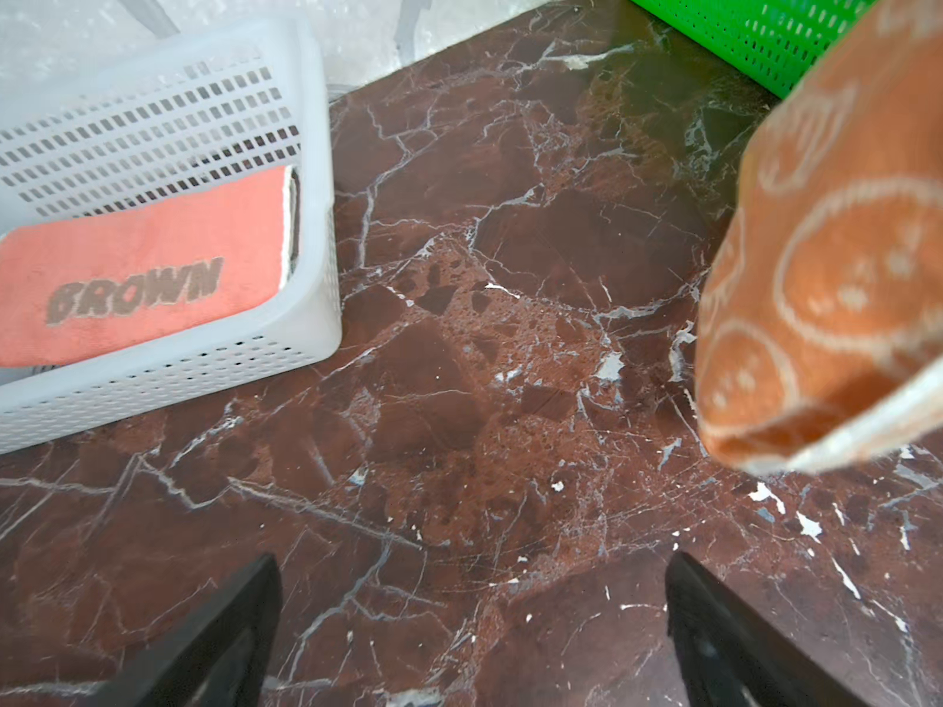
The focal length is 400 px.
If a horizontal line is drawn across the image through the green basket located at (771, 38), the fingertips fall below it.
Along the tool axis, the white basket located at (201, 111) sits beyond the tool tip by 316 mm.
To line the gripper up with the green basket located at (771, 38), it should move 222 mm right and 149 mm up.
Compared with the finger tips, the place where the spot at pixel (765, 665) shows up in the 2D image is lower.
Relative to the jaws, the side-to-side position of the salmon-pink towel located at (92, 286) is 305 mm left.
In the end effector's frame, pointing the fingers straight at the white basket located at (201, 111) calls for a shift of 218 mm left and 106 mm up.
